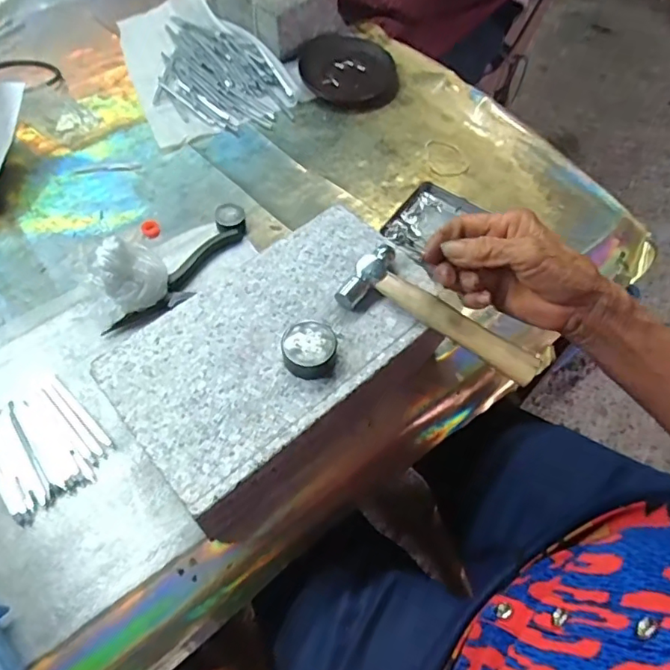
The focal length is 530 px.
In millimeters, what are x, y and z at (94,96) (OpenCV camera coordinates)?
(-304, -302, 672)

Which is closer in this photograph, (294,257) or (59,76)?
(294,257)

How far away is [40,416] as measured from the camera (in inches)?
17.22

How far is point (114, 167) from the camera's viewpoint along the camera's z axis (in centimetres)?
60.5

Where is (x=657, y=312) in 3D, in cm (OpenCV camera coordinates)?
(69.1, -4.7, 113.8)

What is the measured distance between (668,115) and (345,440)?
4.805 feet

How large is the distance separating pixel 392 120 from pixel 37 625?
61.1 centimetres

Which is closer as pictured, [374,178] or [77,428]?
[77,428]

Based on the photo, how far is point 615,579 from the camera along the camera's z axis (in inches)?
11.70

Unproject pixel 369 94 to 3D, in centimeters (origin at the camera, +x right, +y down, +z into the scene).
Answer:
(4.2, -29.9, 66.1)

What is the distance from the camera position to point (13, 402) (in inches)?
17.47

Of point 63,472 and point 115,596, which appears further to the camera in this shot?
point 63,472

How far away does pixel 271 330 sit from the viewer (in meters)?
0.397

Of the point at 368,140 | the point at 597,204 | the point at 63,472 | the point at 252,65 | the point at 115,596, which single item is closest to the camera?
the point at 115,596

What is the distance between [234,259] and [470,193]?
0.260 meters

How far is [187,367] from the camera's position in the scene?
0.380m

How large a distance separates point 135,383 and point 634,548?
33.3 cm

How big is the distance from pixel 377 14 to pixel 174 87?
412mm

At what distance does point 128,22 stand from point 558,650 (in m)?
0.890

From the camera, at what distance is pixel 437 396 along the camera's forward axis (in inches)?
19.21

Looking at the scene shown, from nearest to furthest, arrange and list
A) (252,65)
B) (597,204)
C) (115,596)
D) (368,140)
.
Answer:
1. (115,596)
2. (597,204)
3. (368,140)
4. (252,65)

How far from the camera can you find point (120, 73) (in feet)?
2.302

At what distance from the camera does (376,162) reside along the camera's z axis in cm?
60.8
